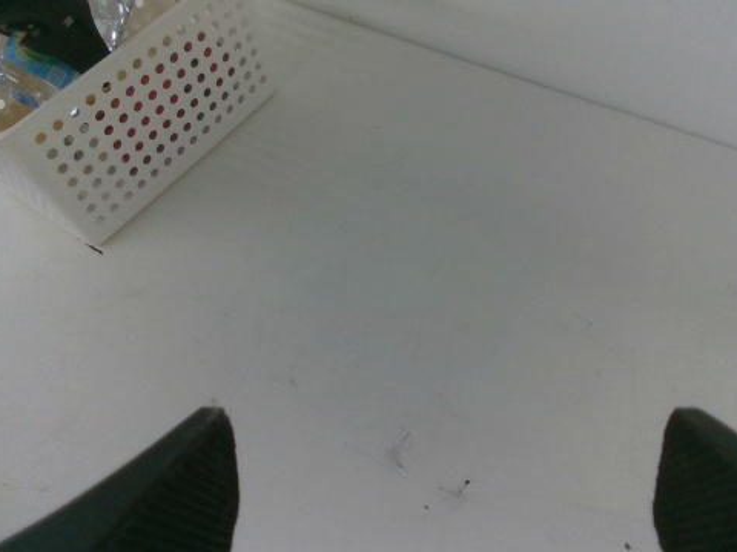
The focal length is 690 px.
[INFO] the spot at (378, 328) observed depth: 0.524 meters
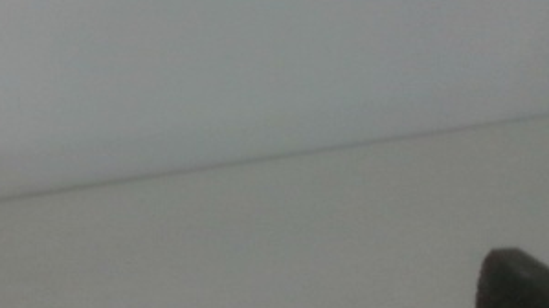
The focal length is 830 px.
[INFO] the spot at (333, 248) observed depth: 0.655 meters
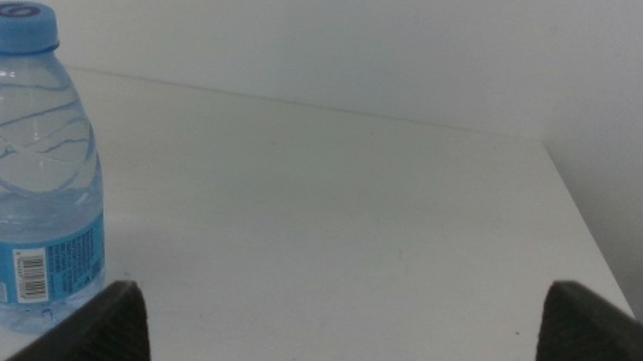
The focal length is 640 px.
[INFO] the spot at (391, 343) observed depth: 0.373 meters
